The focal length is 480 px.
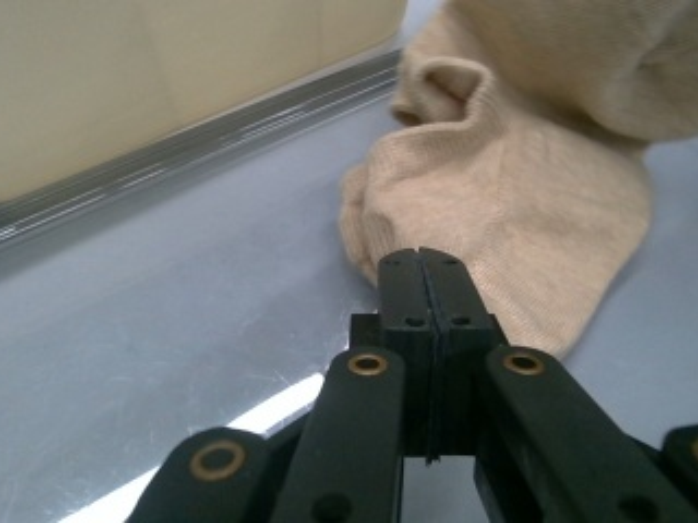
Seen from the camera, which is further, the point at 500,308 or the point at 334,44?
the point at 334,44

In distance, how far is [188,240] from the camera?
0.14 metres

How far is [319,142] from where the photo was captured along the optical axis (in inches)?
6.47

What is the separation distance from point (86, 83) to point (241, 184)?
1.94 inches

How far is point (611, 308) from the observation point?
5.29 inches

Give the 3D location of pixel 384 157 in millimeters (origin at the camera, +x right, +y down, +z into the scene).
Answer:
(9, -25, 113)

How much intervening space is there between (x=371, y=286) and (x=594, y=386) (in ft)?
0.21

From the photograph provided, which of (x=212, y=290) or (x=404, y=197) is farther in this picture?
(x=212, y=290)

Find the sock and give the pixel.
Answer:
[559,66]

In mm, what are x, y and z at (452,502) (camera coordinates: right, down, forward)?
(23, 53, 103)

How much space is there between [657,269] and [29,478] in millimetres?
177

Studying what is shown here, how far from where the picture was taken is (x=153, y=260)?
0.14 meters

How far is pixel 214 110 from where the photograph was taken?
16.3cm

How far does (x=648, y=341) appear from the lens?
0.13m

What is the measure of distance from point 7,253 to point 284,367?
8.7cm

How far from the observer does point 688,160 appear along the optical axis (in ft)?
0.55

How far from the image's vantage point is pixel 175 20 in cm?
13.1

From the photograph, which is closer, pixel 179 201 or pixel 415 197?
pixel 415 197
